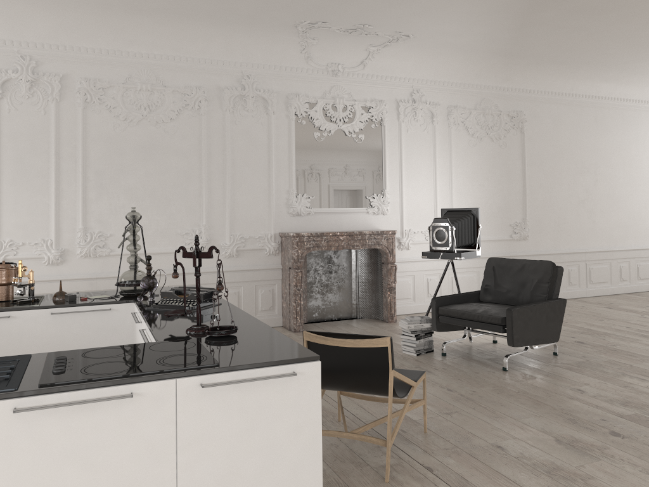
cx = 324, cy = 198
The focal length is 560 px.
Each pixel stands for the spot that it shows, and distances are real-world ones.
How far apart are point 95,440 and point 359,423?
2.35m

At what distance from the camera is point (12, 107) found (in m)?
6.27

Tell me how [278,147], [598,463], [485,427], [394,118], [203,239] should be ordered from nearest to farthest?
[598,463] → [485,427] → [203,239] → [278,147] → [394,118]

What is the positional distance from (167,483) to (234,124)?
5620 millimetres

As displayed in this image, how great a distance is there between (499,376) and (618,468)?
182 centimetres

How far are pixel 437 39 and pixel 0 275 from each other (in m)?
5.93

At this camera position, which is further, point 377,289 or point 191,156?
point 377,289

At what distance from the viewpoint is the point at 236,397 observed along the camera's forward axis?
7.03ft

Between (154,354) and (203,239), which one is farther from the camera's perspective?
(203,239)

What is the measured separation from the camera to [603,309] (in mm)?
8357

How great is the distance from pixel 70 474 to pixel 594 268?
946cm

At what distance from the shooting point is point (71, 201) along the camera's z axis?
6474 millimetres

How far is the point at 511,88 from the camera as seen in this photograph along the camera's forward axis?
29.6ft

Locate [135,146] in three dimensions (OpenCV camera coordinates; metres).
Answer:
(-2.29, -0.63, 6.77)

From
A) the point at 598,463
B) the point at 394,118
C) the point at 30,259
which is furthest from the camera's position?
the point at 394,118

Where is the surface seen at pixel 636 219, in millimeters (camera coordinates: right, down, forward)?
(5609, 367, 10068)

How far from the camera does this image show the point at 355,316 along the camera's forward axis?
26.0ft

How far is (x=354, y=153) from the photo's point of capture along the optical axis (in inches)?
312

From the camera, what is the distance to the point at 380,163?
26.5 feet

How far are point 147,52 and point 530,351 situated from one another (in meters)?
5.57

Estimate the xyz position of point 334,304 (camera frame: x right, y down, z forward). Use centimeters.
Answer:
(15, 147, 784)

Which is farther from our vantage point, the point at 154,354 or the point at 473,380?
the point at 473,380

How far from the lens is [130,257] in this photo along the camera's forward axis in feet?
13.5
